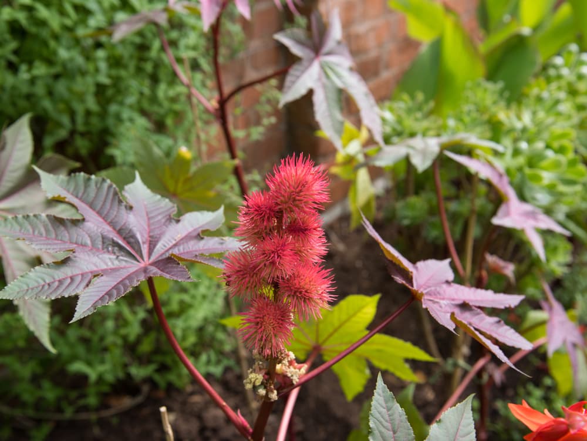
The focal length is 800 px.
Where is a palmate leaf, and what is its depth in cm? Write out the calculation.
Location: (453, 298)
Endpoints: (363, 221), (527, 349)
Span in the image = √((527 - 363)² + (349 - 221)²) = 208 px
Actual span ≈ 13.1 cm
Distance = focal length · actual span / span in the image = 800 · 13.1 / 208 = 50.4 cm
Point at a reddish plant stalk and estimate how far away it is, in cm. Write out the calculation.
Location: (222, 111)
Endpoints: (221, 12), (243, 195)
Span in the image = √((243 - 221)² + (195 - 12)²) = 184 px
Actual span ≈ 16.0 cm
Distance = focal length · actual span / span in the image = 800 · 16.0 / 184 = 69.6 cm
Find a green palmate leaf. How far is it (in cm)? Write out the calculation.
Location: (347, 335)
Endpoints: (299, 323), (432, 360)
Span in the image = √((432 - 299)² + (360 - 323)²) = 138 px
Actual span ≈ 10.1 cm
Distance = focal length · actual span / span in the image = 800 · 10.1 / 138 = 58.6 cm
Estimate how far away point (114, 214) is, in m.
0.506
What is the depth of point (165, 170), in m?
0.707
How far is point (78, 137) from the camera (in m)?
0.915
